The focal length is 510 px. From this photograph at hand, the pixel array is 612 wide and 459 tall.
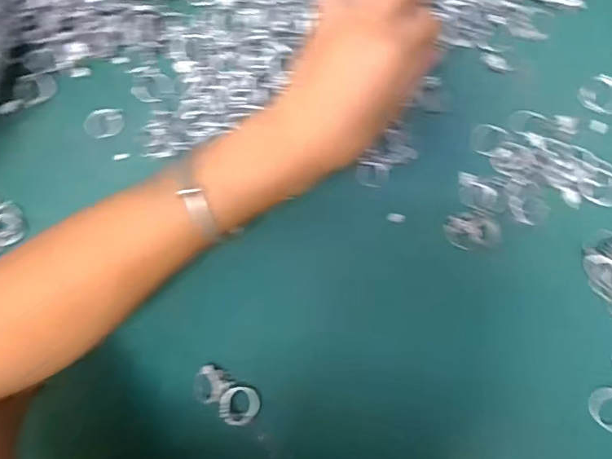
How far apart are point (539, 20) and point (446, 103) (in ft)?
0.262

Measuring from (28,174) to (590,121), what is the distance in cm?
38.9

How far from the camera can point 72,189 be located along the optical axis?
0.376m

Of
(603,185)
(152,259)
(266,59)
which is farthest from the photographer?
(266,59)

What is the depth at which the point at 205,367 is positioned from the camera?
345 mm

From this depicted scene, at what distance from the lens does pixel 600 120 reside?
30.6cm

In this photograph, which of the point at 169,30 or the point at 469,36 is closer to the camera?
the point at 469,36

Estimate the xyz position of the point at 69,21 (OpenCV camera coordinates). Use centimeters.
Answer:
(-16.6, -14.8, 36.3)

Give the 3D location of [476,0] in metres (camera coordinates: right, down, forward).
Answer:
(0.112, -0.150, 0.315)

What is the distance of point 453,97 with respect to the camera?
323mm

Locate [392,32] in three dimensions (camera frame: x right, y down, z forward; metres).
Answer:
(0.046, -0.105, 0.260)

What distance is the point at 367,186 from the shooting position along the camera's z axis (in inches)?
13.08

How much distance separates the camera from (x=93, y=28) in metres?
0.362

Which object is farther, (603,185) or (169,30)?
(169,30)

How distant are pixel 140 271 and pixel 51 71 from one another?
20.0 cm

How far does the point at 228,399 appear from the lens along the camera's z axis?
0.343 meters

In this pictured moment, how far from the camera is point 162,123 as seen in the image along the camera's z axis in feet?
1.179

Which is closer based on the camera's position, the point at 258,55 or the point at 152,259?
the point at 152,259

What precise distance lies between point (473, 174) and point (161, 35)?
23.4 centimetres

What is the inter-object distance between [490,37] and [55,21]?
305 millimetres

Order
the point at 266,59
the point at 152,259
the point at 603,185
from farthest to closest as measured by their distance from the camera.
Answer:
the point at 266,59
the point at 603,185
the point at 152,259

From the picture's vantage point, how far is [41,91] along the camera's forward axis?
0.378 metres

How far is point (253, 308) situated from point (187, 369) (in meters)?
0.060
